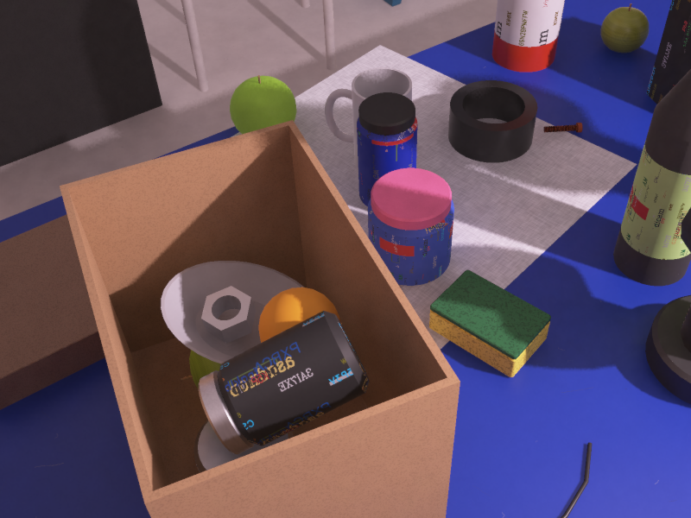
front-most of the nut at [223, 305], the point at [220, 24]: nut at [223, 305]
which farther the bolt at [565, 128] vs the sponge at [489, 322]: bolt
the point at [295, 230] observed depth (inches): 30.6
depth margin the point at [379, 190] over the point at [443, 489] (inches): 8.5
